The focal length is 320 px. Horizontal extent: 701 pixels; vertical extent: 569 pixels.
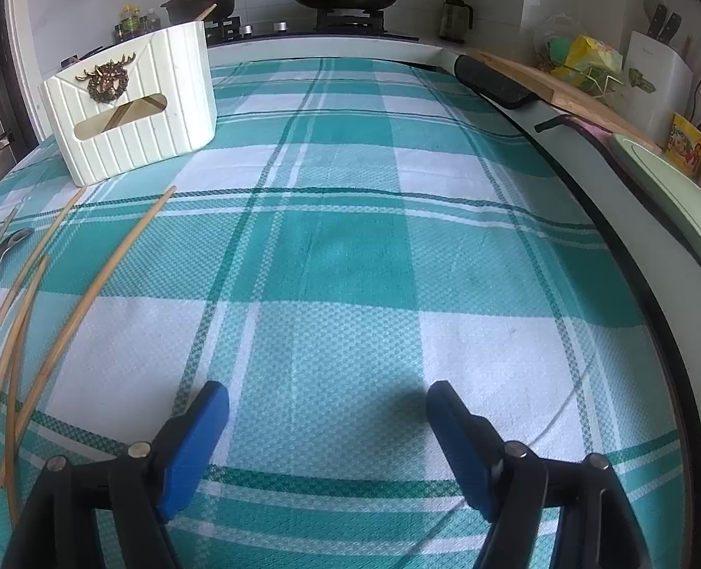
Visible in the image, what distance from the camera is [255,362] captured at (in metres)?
0.125

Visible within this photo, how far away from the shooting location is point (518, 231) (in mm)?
192

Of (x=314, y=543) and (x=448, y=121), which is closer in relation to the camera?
(x=314, y=543)

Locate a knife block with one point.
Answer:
[656,71]

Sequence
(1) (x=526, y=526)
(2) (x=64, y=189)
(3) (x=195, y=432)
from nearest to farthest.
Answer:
(1) (x=526, y=526), (3) (x=195, y=432), (2) (x=64, y=189)

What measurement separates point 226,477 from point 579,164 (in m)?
0.334

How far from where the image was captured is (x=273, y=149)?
0.816ft

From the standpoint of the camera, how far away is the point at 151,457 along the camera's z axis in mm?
60

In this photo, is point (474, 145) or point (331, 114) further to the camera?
point (331, 114)

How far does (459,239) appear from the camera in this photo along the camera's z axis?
0.594ft

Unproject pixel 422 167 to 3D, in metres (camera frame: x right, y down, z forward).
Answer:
(0.058, -0.093, 0.236)

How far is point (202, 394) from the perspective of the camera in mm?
95

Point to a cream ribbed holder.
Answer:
[135,108]

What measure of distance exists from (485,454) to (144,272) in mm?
182

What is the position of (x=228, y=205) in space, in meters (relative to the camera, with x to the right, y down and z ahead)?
(-0.080, -0.053, 0.194)

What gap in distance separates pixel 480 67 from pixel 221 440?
0.550 m

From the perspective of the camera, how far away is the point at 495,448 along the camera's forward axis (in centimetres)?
7.0

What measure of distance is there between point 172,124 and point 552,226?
32.3 centimetres

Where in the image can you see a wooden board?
(563,90)

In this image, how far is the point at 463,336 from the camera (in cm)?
13.7
